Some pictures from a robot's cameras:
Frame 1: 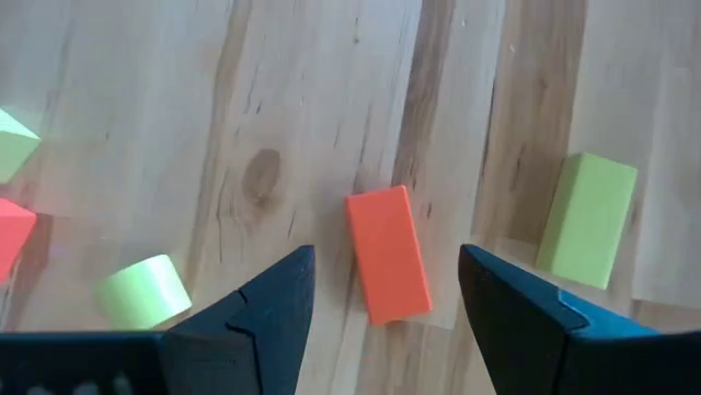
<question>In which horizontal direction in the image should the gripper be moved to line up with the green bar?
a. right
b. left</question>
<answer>b.</answer>
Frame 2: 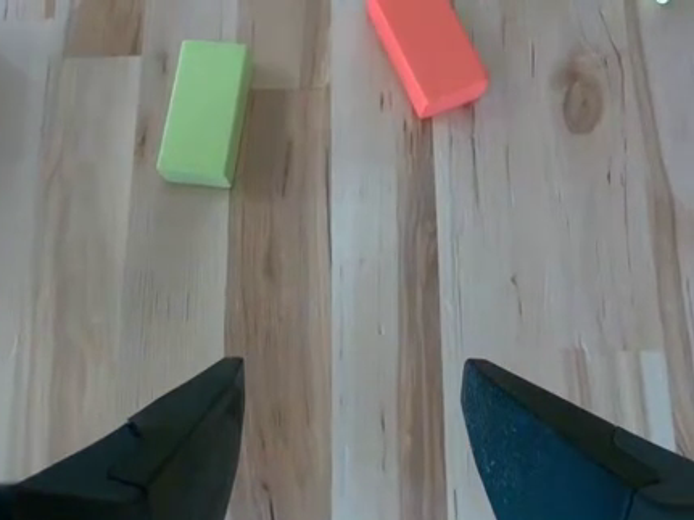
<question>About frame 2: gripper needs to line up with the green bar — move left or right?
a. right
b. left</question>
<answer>b.</answer>
